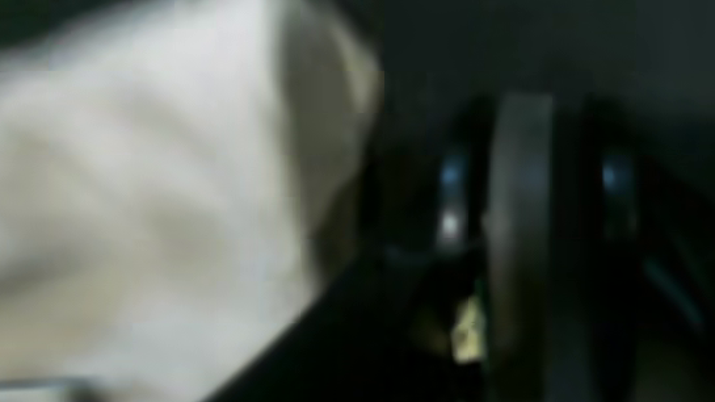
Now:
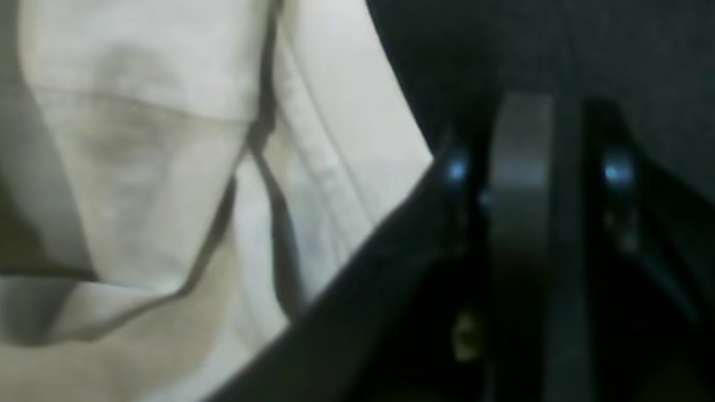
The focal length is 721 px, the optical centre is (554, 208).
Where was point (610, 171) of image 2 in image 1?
on the gripper
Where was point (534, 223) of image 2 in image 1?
on the gripper
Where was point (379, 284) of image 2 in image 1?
on the gripper
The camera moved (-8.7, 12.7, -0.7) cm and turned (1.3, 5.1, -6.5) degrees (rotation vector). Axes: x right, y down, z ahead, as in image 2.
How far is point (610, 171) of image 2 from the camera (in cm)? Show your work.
Same point in image 1: it moves with the camera, so can't triangulate
Depth by eye ≈ 9.3 cm
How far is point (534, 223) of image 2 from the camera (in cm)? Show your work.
Same point in image 1: it moves with the camera, so can't triangulate
Depth by eye ≈ 9.2 cm
